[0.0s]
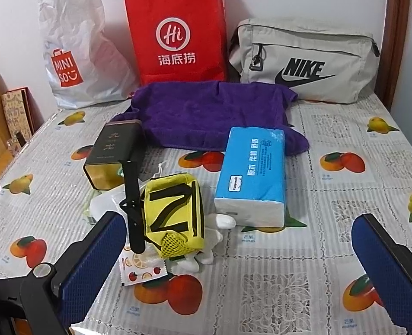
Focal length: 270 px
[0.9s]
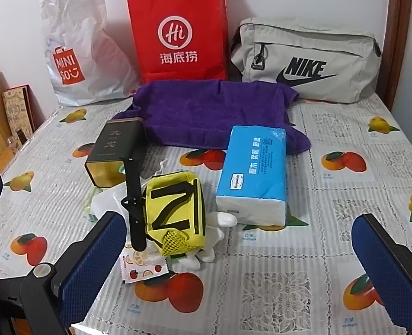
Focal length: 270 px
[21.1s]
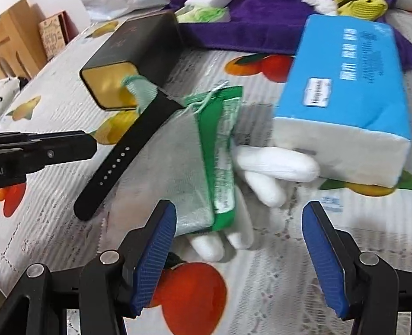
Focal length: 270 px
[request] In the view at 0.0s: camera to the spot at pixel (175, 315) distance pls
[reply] 27.3 centimeters
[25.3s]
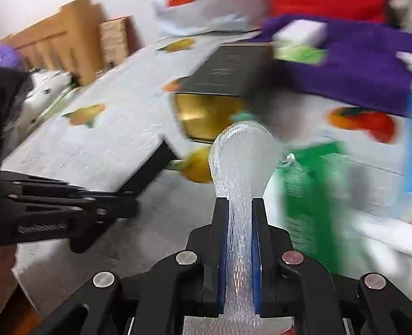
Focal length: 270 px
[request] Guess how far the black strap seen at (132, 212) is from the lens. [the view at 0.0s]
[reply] 32.4 centimeters
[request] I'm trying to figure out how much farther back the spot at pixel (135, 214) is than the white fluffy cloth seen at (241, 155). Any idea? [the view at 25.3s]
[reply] 9.3 centimeters
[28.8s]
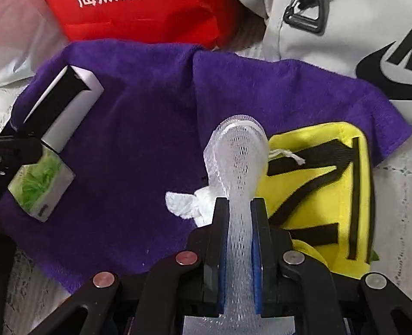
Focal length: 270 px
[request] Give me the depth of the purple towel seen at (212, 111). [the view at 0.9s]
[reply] 57.4 centimeters
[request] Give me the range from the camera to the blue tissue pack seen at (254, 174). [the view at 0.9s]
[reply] 34.4 centimeters
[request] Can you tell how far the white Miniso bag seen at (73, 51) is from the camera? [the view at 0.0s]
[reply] 53.7 centimeters
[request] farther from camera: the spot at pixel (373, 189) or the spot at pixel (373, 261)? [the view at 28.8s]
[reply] The spot at pixel (373, 261)
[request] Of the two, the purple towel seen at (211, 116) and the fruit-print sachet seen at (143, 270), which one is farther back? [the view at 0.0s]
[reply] The purple towel
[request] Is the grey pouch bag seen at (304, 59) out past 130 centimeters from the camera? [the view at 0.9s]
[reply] No
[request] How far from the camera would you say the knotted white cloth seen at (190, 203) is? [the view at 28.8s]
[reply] 15.3 centimeters
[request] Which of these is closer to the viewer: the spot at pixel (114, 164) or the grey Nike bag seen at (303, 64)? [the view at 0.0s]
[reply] The spot at pixel (114, 164)
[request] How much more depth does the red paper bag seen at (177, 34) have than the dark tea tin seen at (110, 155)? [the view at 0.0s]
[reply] 17.3 centimeters
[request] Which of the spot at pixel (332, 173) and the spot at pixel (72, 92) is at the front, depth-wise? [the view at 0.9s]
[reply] The spot at pixel (332, 173)
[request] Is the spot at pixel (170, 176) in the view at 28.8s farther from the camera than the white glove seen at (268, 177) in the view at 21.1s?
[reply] Yes
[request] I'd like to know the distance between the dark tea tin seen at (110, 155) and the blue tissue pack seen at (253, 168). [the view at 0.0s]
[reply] 22.2 centimeters
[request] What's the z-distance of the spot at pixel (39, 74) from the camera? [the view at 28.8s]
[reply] 25.8 centimeters
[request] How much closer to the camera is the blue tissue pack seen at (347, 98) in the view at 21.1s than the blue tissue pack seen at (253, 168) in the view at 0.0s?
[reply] 21.1 centimeters
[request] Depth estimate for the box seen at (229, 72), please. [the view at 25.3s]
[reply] 25.0 centimeters
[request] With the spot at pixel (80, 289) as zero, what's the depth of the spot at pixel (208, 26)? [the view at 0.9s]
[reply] 48.4 centimeters
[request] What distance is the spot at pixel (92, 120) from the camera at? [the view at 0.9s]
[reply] 61.1 centimeters
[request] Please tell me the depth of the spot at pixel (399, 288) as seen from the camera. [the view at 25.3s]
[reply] 13.2 centimeters
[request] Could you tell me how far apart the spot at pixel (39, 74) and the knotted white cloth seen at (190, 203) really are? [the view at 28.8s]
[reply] 25.2 centimeters
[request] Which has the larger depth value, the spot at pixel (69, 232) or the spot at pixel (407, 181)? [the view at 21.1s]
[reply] The spot at pixel (69, 232)
